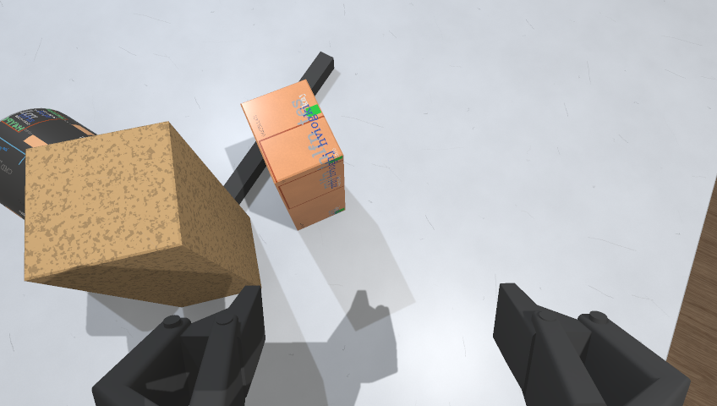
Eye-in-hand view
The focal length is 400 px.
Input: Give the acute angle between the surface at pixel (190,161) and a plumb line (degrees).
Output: 0
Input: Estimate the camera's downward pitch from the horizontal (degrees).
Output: 72
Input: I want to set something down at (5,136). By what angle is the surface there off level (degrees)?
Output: 4
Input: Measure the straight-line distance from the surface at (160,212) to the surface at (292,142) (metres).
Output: 0.085
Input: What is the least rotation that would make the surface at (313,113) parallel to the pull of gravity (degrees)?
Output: 90
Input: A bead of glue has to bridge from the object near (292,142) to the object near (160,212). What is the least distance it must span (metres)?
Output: 0.030
